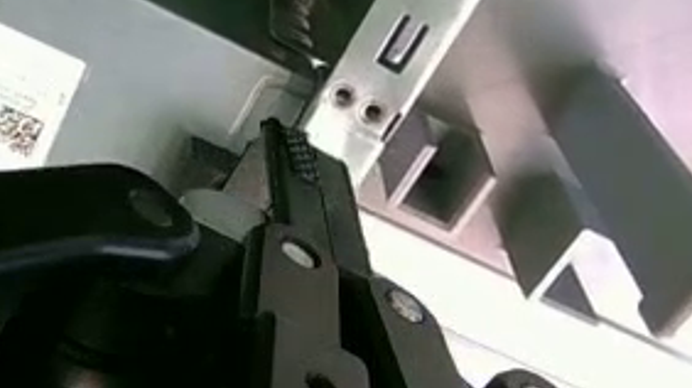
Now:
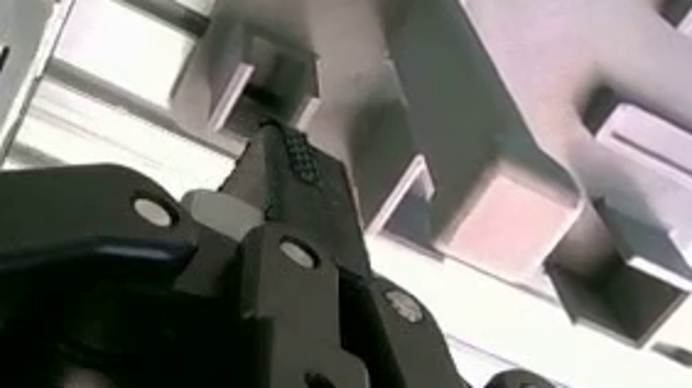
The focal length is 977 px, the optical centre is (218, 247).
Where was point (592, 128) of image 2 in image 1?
out of view
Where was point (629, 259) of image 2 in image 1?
out of view
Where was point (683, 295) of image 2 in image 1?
out of view
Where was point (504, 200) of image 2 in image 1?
out of view
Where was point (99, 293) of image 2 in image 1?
on the gripper
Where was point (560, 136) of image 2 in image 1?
out of view
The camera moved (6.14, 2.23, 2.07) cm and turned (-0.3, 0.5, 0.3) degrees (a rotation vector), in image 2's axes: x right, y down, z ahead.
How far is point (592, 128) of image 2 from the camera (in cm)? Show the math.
In image 1: out of view, so can't triangulate
Estimated depth ≈ 36.1 cm
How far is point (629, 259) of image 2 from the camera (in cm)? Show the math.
In image 1: out of view, so can't triangulate
Estimated depth ≈ 35.7 cm
